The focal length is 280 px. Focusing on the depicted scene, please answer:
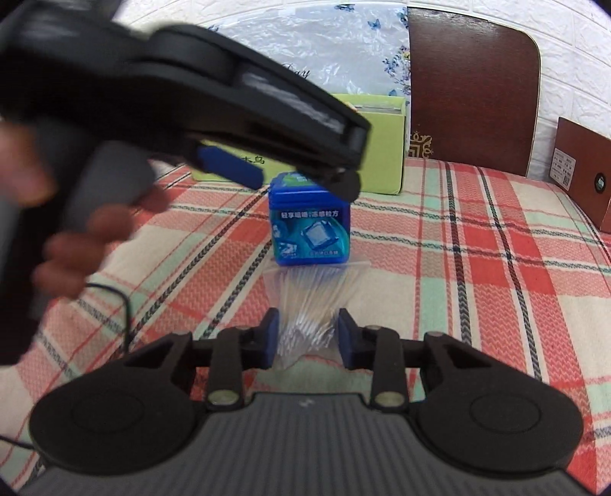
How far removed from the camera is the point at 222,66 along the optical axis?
2.78 inches

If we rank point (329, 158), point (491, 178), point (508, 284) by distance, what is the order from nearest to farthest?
1. point (329, 158)
2. point (508, 284)
3. point (491, 178)

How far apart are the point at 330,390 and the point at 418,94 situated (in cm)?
40.2

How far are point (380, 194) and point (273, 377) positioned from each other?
226mm

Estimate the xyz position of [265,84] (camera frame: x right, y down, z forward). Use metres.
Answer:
(-0.013, -0.052, 0.080)

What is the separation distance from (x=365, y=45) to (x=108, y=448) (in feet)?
1.54

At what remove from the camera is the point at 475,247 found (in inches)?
8.44

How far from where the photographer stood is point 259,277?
0.20 metres

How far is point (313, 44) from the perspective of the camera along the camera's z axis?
14.05 inches

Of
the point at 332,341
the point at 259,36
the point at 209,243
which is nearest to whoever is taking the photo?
the point at 332,341

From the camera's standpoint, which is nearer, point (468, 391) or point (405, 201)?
point (468, 391)

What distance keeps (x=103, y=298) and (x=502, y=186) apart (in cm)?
45.0

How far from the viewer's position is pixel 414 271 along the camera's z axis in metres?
0.20

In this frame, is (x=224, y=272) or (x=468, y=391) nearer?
(x=468, y=391)

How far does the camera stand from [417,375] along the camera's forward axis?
0.13m

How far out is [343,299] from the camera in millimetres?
176

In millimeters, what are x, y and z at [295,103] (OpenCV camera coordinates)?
(-4, -49, 88)

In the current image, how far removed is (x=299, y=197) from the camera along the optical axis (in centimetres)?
18.0

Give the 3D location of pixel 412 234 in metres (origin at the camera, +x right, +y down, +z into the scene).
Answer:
(0.094, -0.011, 0.239)

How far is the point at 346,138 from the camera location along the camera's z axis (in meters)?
0.10

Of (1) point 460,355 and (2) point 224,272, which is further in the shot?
(2) point 224,272

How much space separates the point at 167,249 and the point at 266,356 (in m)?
0.19

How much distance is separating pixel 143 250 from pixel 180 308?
0.10 metres
